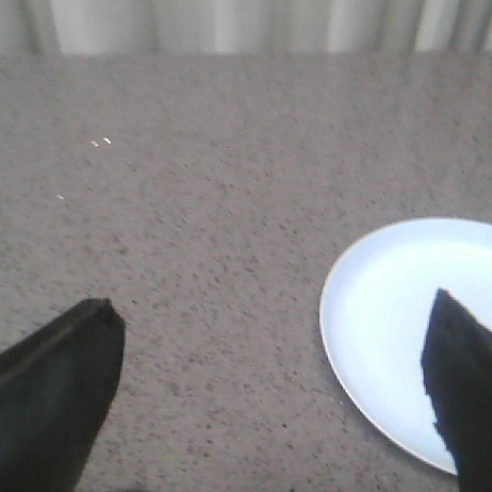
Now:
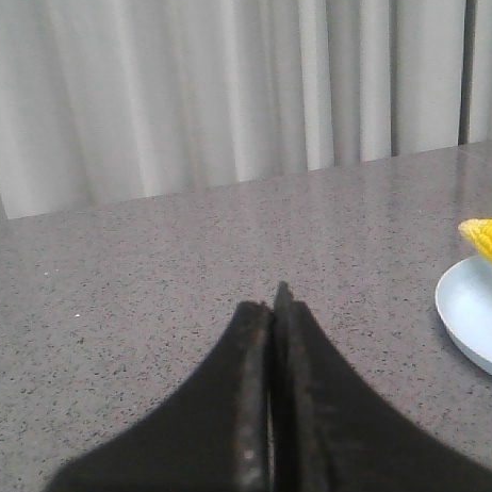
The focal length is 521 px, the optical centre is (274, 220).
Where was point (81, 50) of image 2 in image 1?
out of view
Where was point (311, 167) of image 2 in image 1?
[420, 46]
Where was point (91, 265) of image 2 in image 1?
[147, 144]
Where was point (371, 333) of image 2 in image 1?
hidden
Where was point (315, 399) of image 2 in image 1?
on the gripper
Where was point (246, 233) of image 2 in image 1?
[329, 136]
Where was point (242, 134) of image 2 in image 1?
out of view
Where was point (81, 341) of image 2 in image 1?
[128, 254]
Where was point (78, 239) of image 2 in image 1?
[136, 100]
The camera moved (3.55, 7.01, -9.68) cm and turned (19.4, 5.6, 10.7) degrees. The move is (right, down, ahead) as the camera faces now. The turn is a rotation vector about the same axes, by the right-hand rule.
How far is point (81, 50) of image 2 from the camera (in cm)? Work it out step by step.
In image 1: out of view, so can't triangulate
Estimated depth ≈ 66.4 cm
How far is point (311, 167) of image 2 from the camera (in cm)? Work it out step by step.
In image 1: (420, 46)
Lens distortion: small
With the camera's turn undone = (420, 46) rotated by (-19.4, -5.6, -10.7) degrees = (343, 212)
Disparity in y = 212 - 167 = 45 px
Pixels from centre = 212 - 220 = -8 px
Depth = (focal length · move down - pixels from centre · move ahead) / disparity = (521 · 7.01 - (-8) · (-9.68)) / 45 = (3652.21 - 77.44) / 45 = 3574.77 / 45 = 79.4 cm
